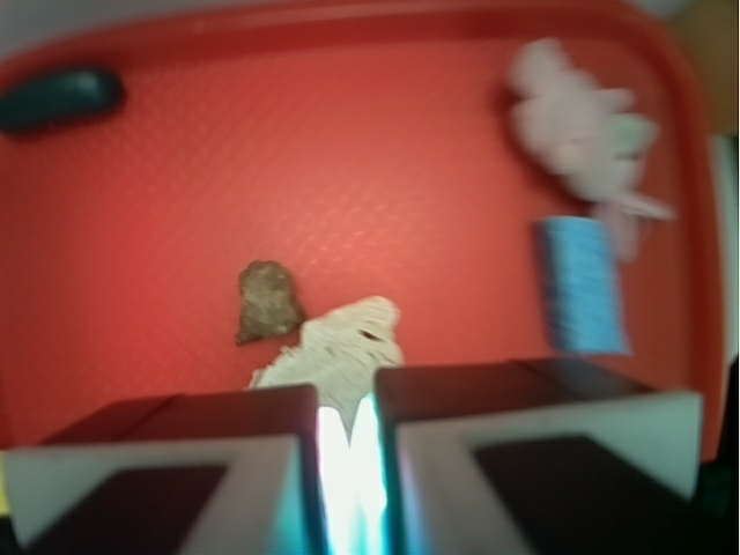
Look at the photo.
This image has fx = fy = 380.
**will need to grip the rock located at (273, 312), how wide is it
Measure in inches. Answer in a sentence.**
It's about 0.9in across.

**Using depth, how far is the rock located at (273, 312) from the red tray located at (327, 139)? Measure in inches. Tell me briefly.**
roughly 3.4in

